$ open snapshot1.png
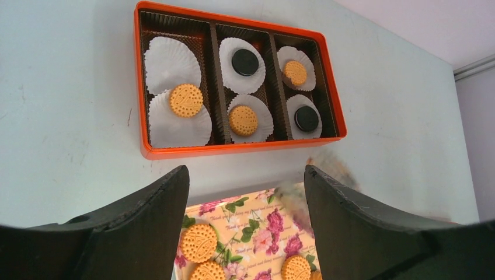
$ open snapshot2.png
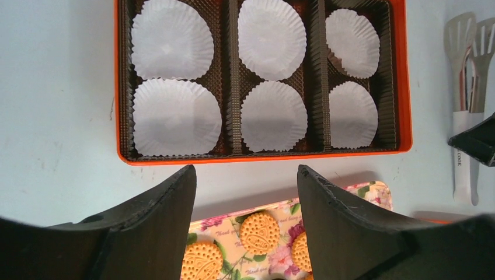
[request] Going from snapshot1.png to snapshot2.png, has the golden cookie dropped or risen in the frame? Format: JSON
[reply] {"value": "dropped"}
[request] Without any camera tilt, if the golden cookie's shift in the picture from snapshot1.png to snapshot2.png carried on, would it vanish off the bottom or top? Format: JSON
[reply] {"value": "bottom"}
